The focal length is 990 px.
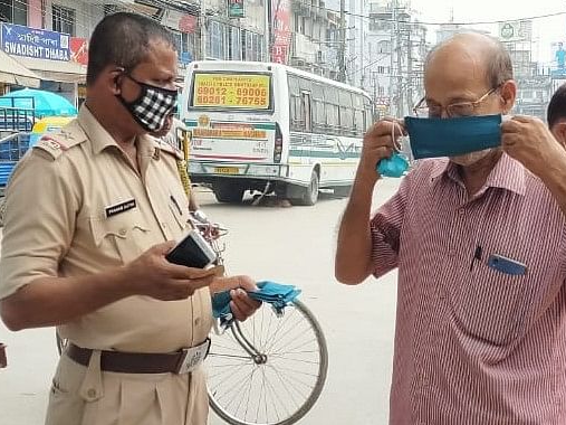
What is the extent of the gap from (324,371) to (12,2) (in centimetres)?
2378

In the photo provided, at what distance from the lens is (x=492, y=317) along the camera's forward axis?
7.46ft

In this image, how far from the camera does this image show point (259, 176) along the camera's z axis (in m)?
19.9

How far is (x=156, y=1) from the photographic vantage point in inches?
1271

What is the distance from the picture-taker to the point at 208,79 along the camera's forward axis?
2033 cm

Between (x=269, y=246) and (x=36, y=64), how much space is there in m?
15.4

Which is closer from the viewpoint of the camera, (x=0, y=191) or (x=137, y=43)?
(x=137, y=43)

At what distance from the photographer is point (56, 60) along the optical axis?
28.1 m

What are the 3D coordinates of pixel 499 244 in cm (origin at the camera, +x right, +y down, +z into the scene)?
(48, 7, 227)

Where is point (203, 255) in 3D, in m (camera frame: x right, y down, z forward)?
(-0.17, 0.09, 2.17)

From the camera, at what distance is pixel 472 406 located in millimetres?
2273

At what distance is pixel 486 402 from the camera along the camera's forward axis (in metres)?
2.26

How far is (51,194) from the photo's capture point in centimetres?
241

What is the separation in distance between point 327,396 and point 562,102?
319cm

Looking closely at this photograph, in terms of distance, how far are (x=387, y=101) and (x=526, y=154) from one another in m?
77.7

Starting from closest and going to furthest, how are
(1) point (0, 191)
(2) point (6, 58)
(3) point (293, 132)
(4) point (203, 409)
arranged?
(4) point (203, 409)
(1) point (0, 191)
(3) point (293, 132)
(2) point (6, 58)

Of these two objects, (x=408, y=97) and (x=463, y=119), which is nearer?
(x=463, y=119)

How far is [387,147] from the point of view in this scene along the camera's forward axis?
2.34 metres

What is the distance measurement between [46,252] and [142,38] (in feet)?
2.05

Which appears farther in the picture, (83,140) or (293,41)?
(293,41)

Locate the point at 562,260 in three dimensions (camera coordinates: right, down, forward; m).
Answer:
(0.62, 0.11, 2.26)

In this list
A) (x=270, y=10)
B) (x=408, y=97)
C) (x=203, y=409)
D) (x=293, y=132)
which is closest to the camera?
(x=203, y=409)

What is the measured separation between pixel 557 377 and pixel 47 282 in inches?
47.3
